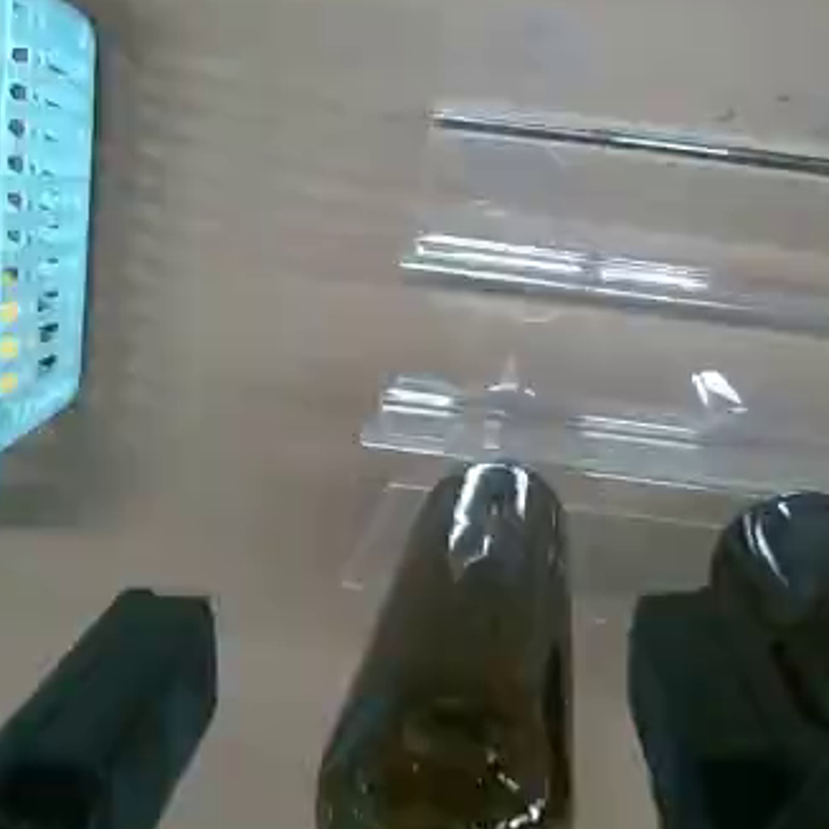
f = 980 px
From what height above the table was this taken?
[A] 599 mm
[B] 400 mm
[A]
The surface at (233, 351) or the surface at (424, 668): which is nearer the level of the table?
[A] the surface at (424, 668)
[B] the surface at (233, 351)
[B]
